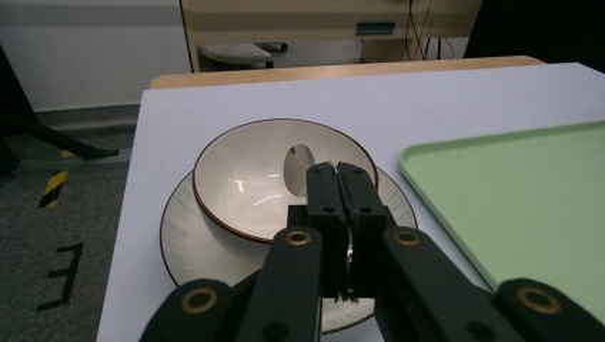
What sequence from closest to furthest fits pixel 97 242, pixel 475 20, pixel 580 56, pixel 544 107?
pixel 544 107
pixel 97 242
pixel 580 56
pixel 475 20

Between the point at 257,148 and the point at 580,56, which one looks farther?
the point at 580,56

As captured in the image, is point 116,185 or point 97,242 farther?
point 116,185

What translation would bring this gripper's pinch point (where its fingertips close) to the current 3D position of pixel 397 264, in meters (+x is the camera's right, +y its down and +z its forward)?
(0.010, 0.012, -0.049)

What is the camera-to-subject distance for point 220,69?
1806mm

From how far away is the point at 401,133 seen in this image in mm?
369

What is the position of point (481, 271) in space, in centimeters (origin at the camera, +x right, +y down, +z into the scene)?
(12.9, 7.2, 22.1)

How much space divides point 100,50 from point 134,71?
13.3cm

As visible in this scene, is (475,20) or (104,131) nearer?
(104,131)

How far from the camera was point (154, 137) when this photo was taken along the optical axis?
32.9 cm

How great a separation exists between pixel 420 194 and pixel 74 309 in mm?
893

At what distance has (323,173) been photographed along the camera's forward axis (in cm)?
11.5

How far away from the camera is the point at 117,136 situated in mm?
1309

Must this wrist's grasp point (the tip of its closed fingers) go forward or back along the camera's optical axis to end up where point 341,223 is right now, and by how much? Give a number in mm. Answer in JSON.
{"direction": "back", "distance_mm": 31}

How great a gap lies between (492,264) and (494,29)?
1.50 meters

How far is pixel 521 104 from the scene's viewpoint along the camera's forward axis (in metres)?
0.45

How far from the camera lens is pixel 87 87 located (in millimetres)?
1237

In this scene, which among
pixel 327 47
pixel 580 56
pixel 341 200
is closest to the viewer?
pixel 341 200

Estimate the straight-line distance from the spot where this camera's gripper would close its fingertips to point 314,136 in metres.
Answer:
0.12

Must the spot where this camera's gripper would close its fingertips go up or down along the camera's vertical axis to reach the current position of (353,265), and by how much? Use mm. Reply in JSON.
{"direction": "down", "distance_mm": 18}

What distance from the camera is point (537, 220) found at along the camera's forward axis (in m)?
0.27

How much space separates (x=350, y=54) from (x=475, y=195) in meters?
2.04

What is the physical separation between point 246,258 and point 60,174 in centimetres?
127.8

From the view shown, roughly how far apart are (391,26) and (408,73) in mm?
1170

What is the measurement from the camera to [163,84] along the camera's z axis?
0.46 metres

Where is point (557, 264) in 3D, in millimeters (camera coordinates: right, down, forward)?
(197, 72, 238)

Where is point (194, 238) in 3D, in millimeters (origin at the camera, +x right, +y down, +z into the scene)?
(-76, 48, 219)
